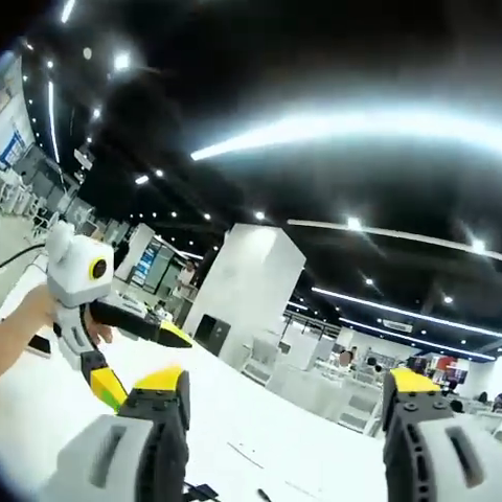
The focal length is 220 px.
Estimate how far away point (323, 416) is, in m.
0.905
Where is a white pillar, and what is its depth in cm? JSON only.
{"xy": [245, 292], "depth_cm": 314.6}
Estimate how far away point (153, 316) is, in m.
0.247
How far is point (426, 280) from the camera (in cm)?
327.1
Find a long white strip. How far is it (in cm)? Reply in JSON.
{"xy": [324, 292], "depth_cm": 529.5}
